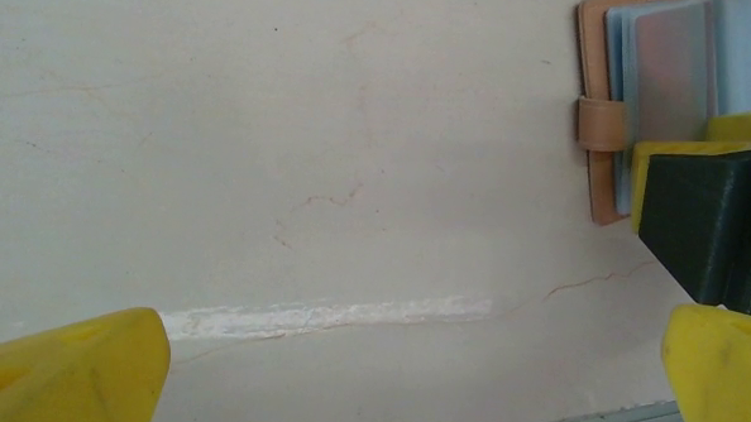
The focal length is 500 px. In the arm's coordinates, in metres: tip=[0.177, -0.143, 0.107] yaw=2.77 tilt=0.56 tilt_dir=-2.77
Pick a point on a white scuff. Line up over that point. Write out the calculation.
White scuff: at (225, 321)
Where the gripper would land: (303, 227)
Gap right in the picture ≈ -0.028 m
Gap up in the picture ≈ -0.030 m
Picture right, in the arm's axes = (cos(yaw), sin(yaw)) = (cos(2.77), sin(2.77)) = (-0.932, 0.363)
Picture up, in the arm's axes = (-sin(yaw), cos(yaw)) = (-0.363, -0.932)
Move = gap right × picture right + gap up × picture up = -0.028 × (-0.932, 0.363) + (-0.030) × (-0.363, -0.932) = (0.037, 0.018) m
Target = tip + move = (0.177, -0.143) + (0.037, 0.018) = (0.214, -0.125) m
Distance to move = √(0.037² + 0.018²) = 0.041 m
Lined up already (within 0.02 m)? 0.041 ≥ 0.02, so no
